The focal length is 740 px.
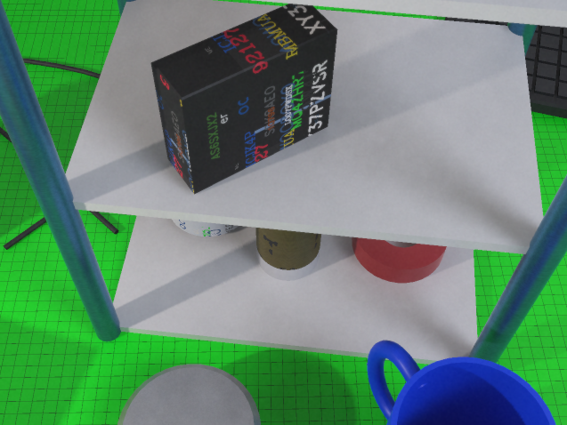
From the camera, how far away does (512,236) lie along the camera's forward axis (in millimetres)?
370

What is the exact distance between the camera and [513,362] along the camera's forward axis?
494 mm

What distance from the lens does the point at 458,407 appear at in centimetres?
42.3

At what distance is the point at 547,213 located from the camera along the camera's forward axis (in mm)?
342

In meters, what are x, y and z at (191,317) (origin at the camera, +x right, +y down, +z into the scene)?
(-0.062, 0.072, 0.501)

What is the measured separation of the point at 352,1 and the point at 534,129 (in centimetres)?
40.3

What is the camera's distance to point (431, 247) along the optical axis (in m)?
0.51

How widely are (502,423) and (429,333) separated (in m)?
0.10

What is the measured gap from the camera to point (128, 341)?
0.50m

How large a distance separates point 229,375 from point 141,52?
0.665 feet

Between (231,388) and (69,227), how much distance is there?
0.458ft

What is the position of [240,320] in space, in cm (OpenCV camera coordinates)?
(-2.9, 7.3, 50.1)

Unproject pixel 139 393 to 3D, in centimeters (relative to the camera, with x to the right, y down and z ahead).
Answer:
(-8.6, 10.8, 44.1)

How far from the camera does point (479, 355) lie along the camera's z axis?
459 mm

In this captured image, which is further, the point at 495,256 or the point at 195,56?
the point at 495,256

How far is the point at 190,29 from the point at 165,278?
0.17 metres

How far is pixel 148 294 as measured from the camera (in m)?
0.51

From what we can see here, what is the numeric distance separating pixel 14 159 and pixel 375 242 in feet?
0.96

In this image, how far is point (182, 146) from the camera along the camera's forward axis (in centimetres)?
35.6
